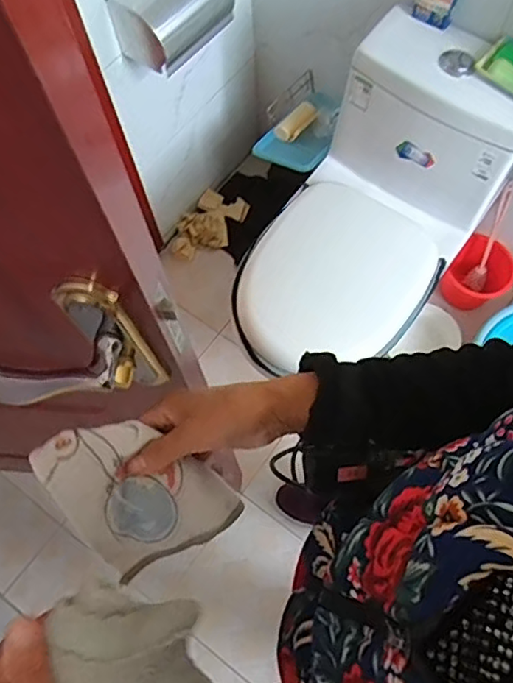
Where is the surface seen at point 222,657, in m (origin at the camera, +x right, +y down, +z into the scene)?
(-0.066, 0.635, 1.191)

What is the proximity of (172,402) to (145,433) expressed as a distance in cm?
3.1

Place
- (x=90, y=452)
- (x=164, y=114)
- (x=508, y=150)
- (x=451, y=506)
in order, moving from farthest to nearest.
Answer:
(x=164, y=114)
(x=508, y=150)
(x=90, y=452)
(x=451, y=506)

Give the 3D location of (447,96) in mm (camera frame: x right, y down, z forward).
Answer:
(332, -426, 971)

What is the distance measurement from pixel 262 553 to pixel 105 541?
893 millimetres

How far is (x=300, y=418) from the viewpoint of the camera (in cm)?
43.0

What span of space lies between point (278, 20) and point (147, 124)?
388 mm

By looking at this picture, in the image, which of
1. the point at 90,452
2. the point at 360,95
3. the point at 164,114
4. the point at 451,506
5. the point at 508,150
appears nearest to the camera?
the point at 451,506

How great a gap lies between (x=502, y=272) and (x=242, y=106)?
0.789 meters

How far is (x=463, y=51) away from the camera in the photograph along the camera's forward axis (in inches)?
38.79

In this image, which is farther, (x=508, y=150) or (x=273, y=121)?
(x=273, y=121)

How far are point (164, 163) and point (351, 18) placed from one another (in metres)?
0.568

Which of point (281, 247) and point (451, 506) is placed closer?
point (451, 506)

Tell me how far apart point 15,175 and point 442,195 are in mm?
985

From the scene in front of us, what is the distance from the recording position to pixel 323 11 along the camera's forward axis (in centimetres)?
120.8

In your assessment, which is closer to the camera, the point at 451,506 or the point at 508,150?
the point at 451,506

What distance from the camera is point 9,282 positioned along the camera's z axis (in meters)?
0.412

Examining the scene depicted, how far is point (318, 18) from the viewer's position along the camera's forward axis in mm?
1226

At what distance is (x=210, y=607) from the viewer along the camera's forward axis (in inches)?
47.59

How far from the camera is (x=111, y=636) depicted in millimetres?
349

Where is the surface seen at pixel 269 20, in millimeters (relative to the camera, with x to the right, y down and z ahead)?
(29, -731, 1276)

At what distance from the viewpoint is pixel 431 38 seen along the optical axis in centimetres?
101.0

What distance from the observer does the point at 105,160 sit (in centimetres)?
28.7
